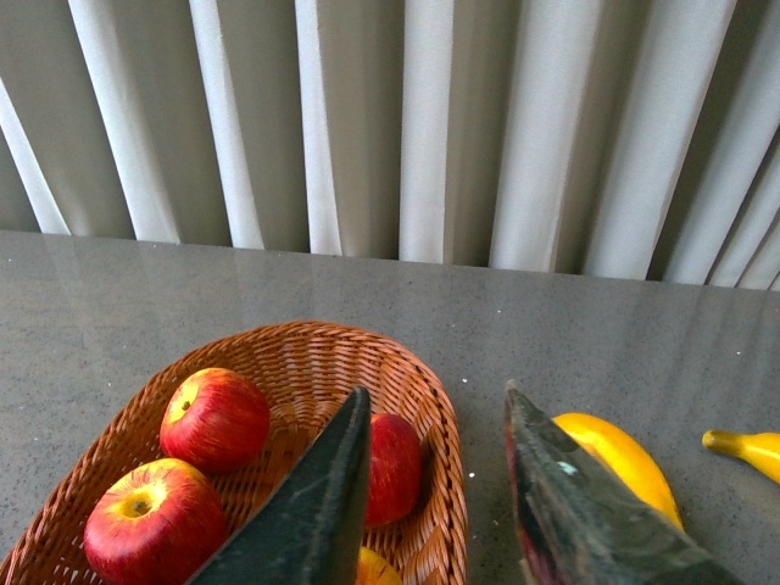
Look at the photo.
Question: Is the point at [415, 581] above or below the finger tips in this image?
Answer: Below

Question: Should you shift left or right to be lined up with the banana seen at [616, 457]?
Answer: Right

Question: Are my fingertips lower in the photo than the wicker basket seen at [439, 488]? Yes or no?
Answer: No

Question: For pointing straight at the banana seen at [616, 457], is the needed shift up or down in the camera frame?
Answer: Down

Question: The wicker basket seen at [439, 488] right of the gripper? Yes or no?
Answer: Yes

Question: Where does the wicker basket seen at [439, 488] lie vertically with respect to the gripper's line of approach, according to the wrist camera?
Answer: Down by 6.8 in

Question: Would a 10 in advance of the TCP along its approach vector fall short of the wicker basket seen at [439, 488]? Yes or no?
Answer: No

